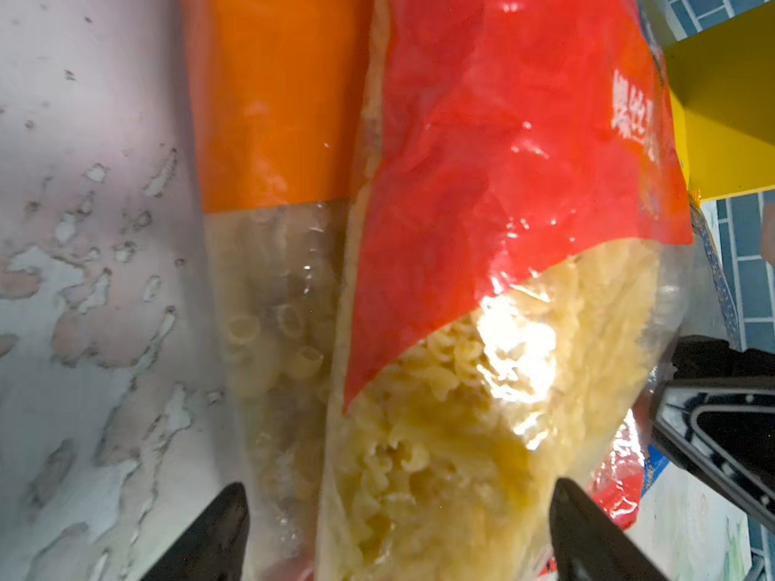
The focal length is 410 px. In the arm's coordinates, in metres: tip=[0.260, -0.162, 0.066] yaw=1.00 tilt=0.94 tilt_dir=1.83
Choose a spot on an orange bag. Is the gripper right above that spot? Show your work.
Orange bag: pixel (270, 50)
Where the gripper would land: (393, 500)
Gap right in the picture ≈ -0.031 m
Gap up in the picture ≈ 0.096 m
Picture right, in the arm's axes = (cos(yaw), sin(yaw)) = (cos(1.00), sin(1.00)) = (0.540, 0.841)
Picture up, in the arm's axes = (-sin(yaw), cos(yaw)) = (-0.841, 0.540)
Move = gap right × picture right + gap up × picture up = -0.031 × (0.540, 0.841) + 0.096 × (-0.841, 0.540) = (-0.097, 0.026) m
Target = tip + move = (0.260, -0.162) + (-0.097, 0.026) = (0.163, -0.136) m
Distance to move = √((-0.097)² + 0.026²) = 0.100 m
Lined up (within 0.02 m)? 0.100 ≥ 0.02, so no
